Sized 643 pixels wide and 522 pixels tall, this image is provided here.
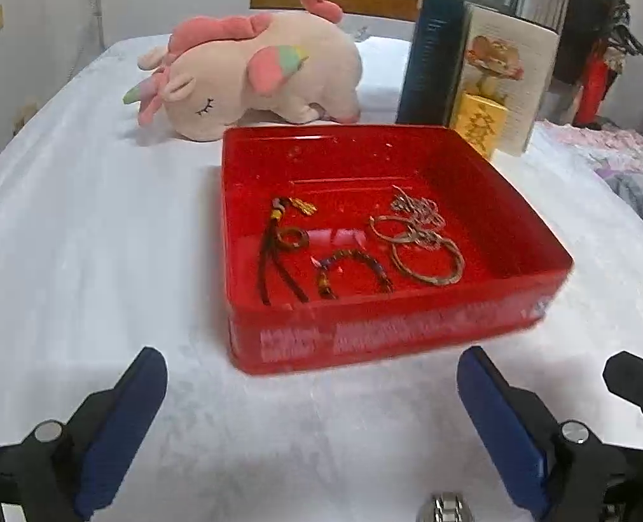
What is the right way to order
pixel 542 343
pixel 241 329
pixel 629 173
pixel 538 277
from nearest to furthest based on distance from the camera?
pixel 241 329, pixel 538 277, pixel 542 343, pixel 629 173

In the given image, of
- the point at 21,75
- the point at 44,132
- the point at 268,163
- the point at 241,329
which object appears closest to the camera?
the point at 241,329

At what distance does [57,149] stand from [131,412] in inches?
20.44

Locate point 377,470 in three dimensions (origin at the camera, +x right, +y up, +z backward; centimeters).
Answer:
(3.3, -12.2, -20.3)

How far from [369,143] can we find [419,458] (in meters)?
0.309

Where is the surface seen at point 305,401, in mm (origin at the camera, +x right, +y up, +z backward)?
(-10, -88, -234)

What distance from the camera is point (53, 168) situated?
408 mm

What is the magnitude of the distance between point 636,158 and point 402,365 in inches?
87.00

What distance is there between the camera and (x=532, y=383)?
0.822 feet

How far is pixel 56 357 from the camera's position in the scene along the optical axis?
0.757ft

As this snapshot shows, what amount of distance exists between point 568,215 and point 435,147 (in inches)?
7.85

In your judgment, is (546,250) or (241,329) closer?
(241,329)

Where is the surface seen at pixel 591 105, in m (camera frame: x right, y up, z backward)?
(1.710, 0.957, -1.887)

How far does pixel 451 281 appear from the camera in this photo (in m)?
0.320

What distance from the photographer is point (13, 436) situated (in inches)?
7.10

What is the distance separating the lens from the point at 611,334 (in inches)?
11.28

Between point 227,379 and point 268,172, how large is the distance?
0.231 metres

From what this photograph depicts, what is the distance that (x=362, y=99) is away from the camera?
62.5cm

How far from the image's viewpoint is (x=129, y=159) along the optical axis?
42.7 centimetres

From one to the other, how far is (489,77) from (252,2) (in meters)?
1.550

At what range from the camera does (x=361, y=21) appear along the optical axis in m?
1.694

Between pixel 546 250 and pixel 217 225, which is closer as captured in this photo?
pixel 546 250
